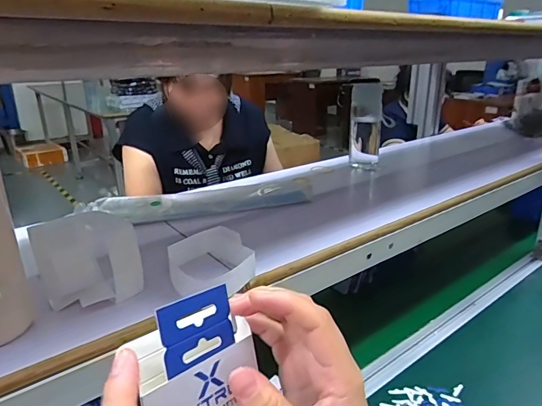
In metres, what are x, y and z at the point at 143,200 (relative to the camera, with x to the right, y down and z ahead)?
(-0.180, -0.004, 0.620)

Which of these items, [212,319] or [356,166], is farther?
[356,166]

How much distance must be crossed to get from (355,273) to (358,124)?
0.29 m

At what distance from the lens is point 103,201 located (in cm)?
61.8

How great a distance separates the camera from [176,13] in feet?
0.92

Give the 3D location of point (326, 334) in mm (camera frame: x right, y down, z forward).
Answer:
(31, 72, 231)

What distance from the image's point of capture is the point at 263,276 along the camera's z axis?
463 mm

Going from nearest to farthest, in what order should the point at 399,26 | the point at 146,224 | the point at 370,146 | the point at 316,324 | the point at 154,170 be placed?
the point at 316,324 → the point at 399,26 → the point at 146,224 → the point at 370,146 → the point at 154,170

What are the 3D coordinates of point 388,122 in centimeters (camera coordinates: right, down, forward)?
(23.9, -16.3, 84.1)

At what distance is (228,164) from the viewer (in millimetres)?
1189

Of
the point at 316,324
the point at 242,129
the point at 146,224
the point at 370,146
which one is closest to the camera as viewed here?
the point at 316,324

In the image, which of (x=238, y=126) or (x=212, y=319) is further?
(x=238, y=126)

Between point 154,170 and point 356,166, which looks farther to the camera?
point 154,170

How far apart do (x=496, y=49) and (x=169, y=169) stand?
827 millimetres

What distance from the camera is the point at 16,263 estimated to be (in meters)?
0.37

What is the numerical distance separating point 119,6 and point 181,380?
0.21 metres

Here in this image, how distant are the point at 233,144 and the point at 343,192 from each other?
480mm

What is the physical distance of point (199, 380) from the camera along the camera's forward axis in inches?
8.88

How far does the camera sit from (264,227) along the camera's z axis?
0.96 m

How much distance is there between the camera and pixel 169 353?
0.699ft

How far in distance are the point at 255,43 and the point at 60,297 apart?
0.30 meters

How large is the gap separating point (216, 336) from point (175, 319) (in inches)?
1.20

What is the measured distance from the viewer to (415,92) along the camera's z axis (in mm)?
1106
